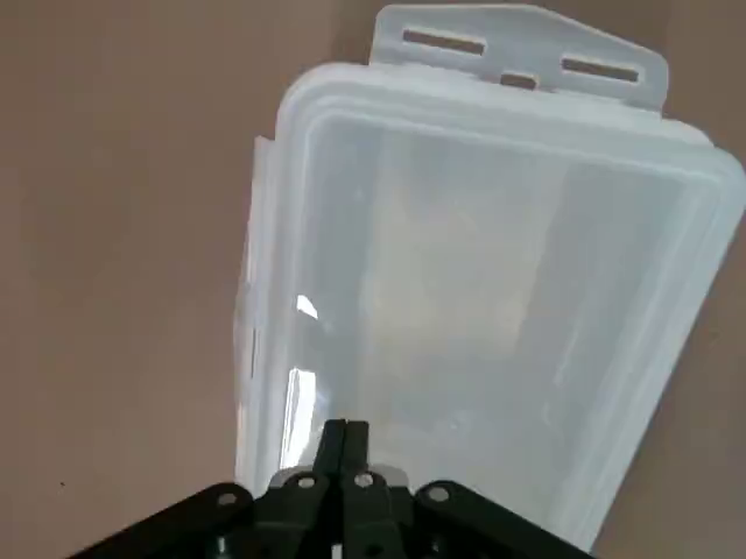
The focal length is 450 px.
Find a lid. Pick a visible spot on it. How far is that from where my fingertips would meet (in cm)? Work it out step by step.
Where the fingertips would meet: at (349, 439), depth: about 15.6 cm
Lid: at (455, 268), depth: about 25.2 cm
Forward = object depth - fingertip depth = 25.2 - 15.6 = 9.6 cm
Right of the fingertips: about 5.3 cm
Down from the fingertips: about -6.2 cm
Straight-line distance = sqrt(forward^2 + right^2 + down^2) = sqrt(9.6^2 + 5.3^2 + (-6.2)^2) = 12.6 cm
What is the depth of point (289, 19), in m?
0.235
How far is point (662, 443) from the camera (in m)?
0.322
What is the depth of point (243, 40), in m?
0.239
